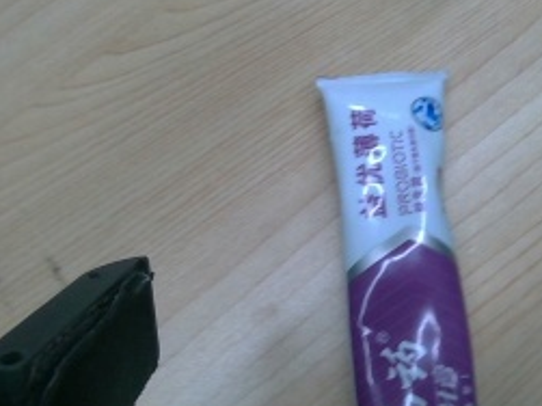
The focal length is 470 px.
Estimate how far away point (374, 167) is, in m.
0.15
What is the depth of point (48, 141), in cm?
18.2
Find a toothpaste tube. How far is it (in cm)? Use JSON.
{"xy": [383, 106], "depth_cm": 15.6}
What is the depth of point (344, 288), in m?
0.16
